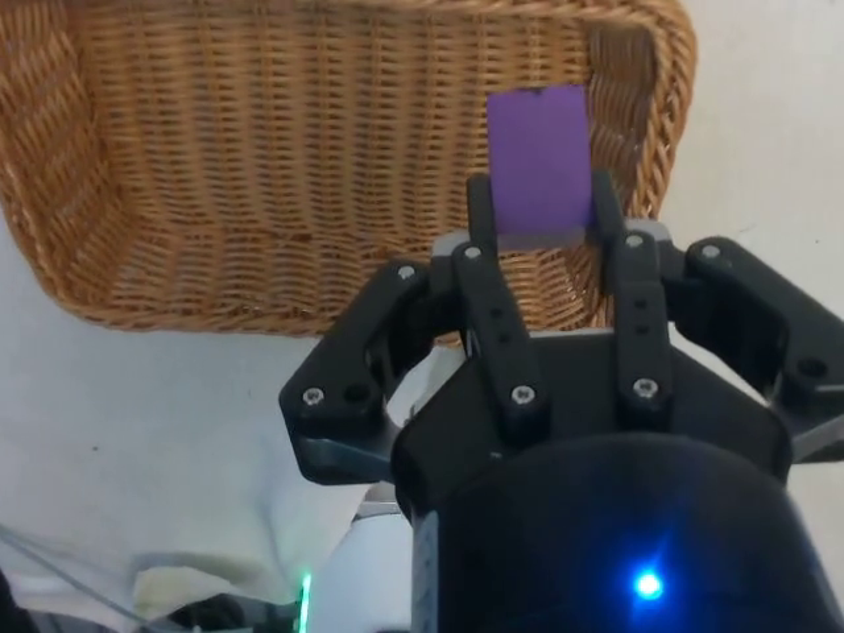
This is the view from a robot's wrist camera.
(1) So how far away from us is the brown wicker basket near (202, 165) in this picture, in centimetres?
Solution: 41 cm.
